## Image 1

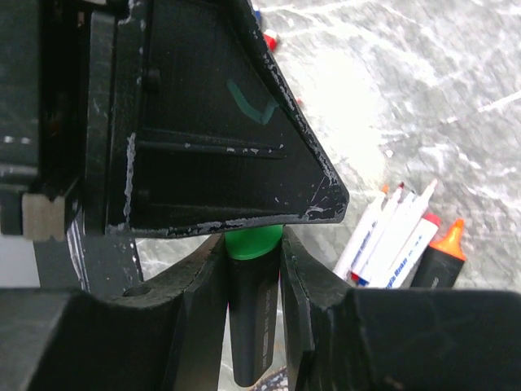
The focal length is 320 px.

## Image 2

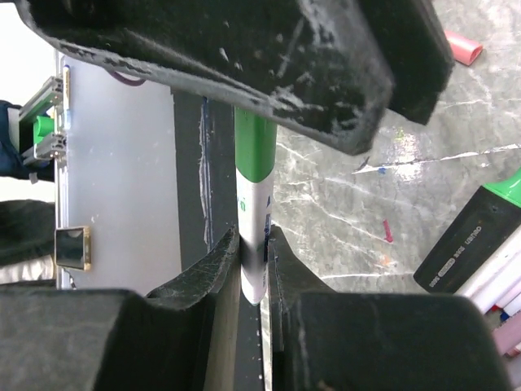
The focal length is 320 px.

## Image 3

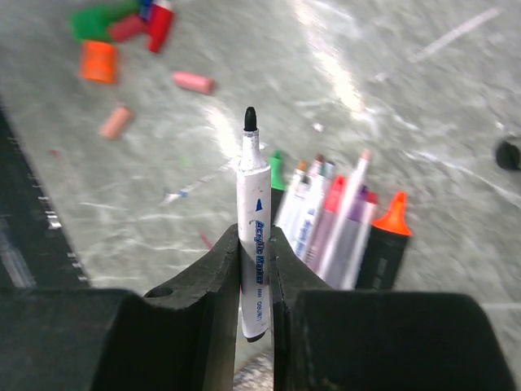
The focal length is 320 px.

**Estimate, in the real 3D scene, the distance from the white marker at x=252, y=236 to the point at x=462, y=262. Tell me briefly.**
Looks like 7.1 inches.

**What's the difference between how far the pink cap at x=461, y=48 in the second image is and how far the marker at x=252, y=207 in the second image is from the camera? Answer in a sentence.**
Depth difference is 3.3 inches.

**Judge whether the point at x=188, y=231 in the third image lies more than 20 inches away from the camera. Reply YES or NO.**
NO.

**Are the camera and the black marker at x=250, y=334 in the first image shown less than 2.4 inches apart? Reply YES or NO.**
NO.

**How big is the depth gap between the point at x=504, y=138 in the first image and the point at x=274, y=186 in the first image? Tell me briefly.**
About 5.7 inches.

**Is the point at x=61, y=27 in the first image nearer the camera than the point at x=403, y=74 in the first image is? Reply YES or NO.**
YES.

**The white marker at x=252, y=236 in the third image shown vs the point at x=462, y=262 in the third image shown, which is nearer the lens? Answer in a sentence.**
The white marker at x=252, y=236 in the third image shown sits closer.

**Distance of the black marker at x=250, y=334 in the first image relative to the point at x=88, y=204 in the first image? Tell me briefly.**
Just about 3.7 inches.

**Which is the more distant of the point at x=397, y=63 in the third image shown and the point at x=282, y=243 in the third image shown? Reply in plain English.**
Looks like the point at x=397, y=63 in the third image shown.

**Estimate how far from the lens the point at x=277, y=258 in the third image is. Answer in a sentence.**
It's 4.0 inches away.

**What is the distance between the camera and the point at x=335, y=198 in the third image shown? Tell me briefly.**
About 9.1 inches.

